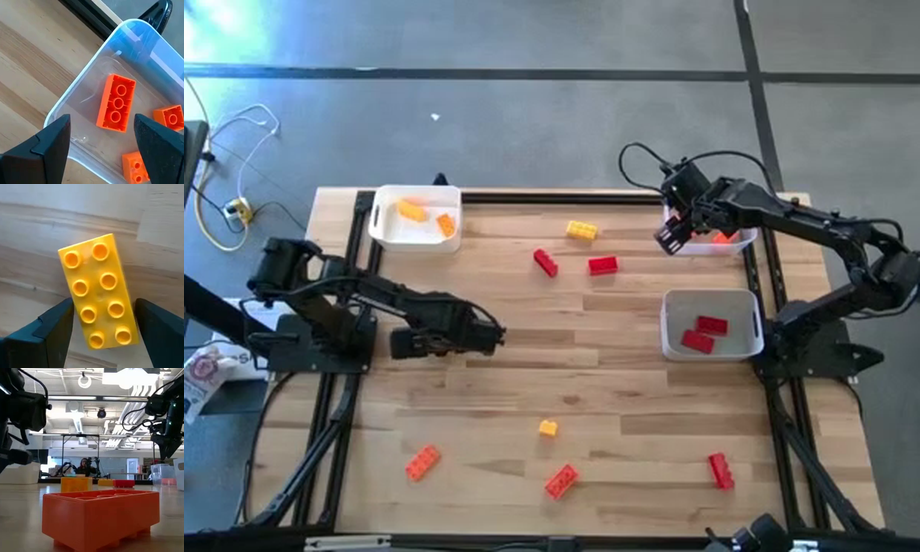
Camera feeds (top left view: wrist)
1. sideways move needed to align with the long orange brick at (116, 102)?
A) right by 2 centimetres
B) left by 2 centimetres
A
